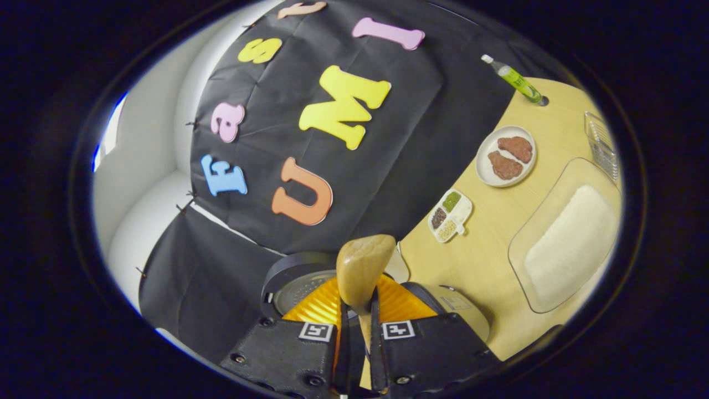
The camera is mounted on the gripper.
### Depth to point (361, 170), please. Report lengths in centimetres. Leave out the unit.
72.2

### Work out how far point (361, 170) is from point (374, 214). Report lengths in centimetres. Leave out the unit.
22.5

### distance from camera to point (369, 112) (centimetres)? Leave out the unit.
61.7

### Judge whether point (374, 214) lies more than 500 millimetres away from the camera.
yes

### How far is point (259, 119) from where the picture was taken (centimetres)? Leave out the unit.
64.3

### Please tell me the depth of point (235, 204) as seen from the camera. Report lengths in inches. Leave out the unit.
32.8

